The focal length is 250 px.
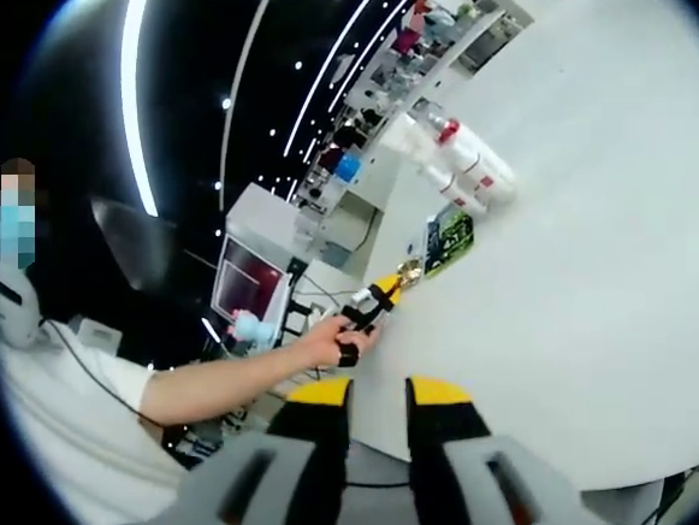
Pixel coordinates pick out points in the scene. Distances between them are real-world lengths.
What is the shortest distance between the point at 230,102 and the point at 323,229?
2415 mm

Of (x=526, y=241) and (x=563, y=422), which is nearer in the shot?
(x=563, y=422)

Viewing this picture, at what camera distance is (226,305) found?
84.3 centimetres

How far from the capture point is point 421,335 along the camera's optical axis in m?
0.344

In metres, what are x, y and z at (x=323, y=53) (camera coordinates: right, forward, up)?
(-0.630, 3.540, 3.936)

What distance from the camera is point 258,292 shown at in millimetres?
777

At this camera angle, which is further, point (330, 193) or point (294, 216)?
point (294, 216)

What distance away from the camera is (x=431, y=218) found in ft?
1.625

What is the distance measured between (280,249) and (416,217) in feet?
14.004

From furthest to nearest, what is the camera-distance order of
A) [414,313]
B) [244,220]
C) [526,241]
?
[244,220]
[414,313]
[526,241]

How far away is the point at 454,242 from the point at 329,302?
71.55 inches

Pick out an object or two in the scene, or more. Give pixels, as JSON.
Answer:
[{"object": "white tabletop", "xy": [599, 285]}]

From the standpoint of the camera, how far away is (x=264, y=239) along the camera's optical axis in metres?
4.529

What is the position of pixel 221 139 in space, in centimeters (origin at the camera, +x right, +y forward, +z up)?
(-194.7, 309.5, 182.1)

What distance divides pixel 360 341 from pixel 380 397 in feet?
0.326

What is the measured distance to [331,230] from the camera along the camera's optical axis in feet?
13.129

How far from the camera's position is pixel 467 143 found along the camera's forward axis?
0.870ft

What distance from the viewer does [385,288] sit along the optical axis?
0.442 meters
